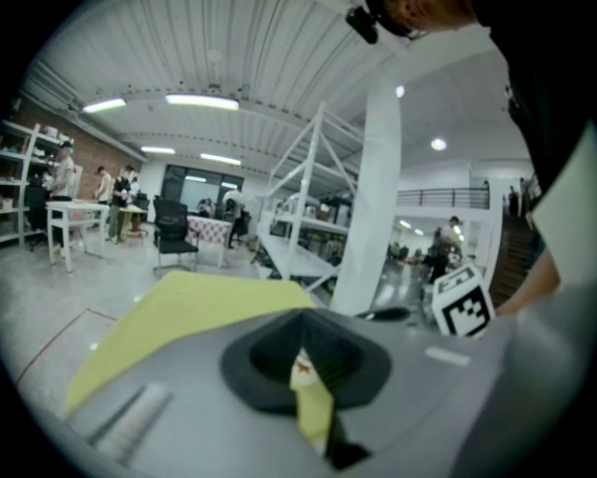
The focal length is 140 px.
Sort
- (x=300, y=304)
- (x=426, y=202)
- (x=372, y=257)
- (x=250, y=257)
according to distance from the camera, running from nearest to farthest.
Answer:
(x=300, y=304) < (x=372, y=257) < (x=250, y=257) < (x=426, y=202)

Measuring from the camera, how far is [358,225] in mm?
1006

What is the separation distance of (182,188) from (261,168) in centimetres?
294.6

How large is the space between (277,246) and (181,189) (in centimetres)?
472.2

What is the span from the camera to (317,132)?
0.871 meters

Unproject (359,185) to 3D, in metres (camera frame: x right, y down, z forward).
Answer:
(0.476, -0.440, 1.039)

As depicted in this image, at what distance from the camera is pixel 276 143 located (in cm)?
304.4

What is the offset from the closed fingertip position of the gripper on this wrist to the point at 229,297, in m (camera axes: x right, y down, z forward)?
(-0.271, 0.161, 0.362)

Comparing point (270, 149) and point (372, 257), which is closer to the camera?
point (372, 257)

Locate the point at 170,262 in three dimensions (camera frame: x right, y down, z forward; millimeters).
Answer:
(-2084, 367, 1764)

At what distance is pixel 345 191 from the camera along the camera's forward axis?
1.429 metres

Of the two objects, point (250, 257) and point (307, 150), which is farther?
point (250, 257)

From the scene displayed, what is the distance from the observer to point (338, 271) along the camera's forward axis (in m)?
1.153

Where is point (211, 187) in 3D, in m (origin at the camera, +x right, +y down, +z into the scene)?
(-3.131, -1.859, 4.296)

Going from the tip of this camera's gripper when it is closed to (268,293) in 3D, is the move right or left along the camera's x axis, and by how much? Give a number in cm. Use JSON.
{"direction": "left", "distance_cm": 14.5}

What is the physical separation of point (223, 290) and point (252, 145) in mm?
4013

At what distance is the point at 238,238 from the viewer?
4.283 metres

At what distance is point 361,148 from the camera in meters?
1.193

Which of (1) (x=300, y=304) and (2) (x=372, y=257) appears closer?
(1) (x=300, y=304)

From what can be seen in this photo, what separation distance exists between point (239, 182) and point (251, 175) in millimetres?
523

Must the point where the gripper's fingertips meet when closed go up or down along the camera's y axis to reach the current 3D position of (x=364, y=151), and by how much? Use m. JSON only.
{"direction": "up", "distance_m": 0.797}

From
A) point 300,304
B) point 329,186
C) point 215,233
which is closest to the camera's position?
point 300,304

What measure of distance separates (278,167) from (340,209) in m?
5.024

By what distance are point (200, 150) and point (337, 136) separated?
15.537 feet

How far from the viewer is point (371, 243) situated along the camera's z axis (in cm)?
93.4

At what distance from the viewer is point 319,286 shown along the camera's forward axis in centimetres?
160.2

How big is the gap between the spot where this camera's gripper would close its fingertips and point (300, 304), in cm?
48.1
